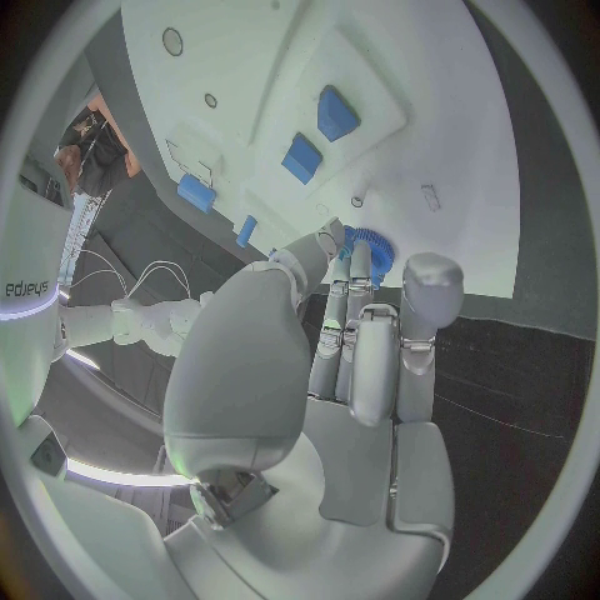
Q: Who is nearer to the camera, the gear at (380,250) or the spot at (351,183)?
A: The spot at (351,183)
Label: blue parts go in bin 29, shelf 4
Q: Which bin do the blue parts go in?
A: The blue parts go in bin 29.
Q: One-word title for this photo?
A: Robotics
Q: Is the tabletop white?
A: Yes, it's white.
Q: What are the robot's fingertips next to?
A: The fingertips are next to a blue gear.
